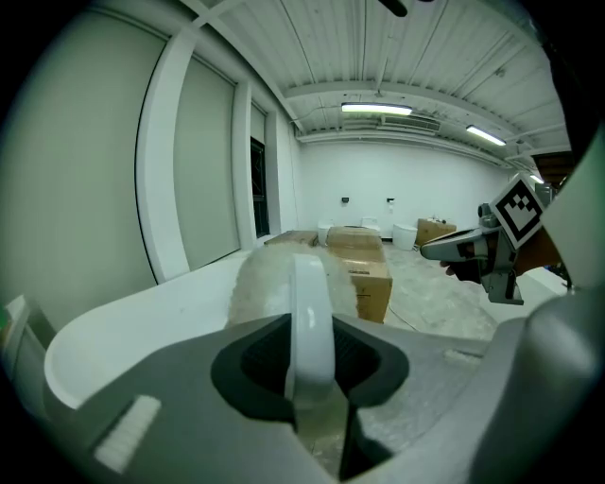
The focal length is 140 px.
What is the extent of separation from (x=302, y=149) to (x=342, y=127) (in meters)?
1.079

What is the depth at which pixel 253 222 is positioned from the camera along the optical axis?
159.8 centimetres

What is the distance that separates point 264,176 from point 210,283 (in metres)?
1.857

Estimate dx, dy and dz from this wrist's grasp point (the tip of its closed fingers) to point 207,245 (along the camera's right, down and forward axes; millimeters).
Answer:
(-895, -45, 1059)

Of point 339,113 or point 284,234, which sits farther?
point 339,113

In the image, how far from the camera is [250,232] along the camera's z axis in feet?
5.079

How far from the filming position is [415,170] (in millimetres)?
2661

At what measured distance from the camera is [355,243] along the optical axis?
1.292 metres

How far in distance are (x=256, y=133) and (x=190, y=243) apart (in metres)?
1.779

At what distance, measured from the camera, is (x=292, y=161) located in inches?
103.29

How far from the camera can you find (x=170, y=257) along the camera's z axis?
0.725 m

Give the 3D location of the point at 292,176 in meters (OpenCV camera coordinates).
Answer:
(-0.227, -1.342, 2.650)

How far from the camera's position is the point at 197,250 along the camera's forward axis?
41.76 inches

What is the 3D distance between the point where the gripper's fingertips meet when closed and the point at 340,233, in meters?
1.339

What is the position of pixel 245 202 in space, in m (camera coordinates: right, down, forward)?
(-0.642, -0.455, 1.465)

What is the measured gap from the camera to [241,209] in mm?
1489

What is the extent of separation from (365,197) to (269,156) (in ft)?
7.450

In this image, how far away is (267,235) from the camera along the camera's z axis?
2.258 meters

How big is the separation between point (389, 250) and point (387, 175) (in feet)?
5.698

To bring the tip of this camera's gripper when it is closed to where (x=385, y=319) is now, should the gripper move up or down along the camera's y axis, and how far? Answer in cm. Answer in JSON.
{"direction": "down", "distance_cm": 58.8}

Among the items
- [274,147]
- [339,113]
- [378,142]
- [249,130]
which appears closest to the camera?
[249,130]

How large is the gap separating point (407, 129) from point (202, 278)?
400.7cm

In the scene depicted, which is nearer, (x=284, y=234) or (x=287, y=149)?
(x=284, y=234)

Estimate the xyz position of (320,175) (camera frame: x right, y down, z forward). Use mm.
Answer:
(397, -1637, 3178)

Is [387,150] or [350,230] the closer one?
[350,230]

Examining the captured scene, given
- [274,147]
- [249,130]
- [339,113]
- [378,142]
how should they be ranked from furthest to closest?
[378,142] > [339,113] > [274,147] > [249,130]

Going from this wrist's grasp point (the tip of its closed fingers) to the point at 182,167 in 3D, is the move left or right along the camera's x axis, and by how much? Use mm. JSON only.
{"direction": "left", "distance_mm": 959}
